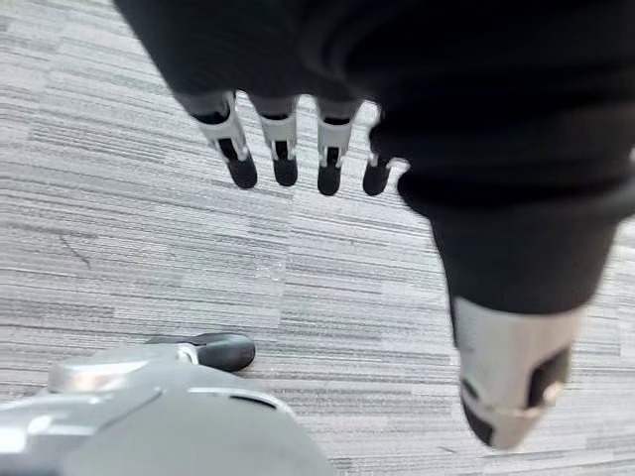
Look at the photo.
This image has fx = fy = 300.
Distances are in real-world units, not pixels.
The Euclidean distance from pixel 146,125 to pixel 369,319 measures 57.9 cm.
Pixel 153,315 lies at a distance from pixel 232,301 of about 12.8 cm.
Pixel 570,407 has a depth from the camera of 76.2 cm.
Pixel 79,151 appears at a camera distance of 51.9 cm.
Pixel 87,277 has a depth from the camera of 48.6 cm.
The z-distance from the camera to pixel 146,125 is 55.9 cm.
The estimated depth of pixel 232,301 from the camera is 54.5 cm.
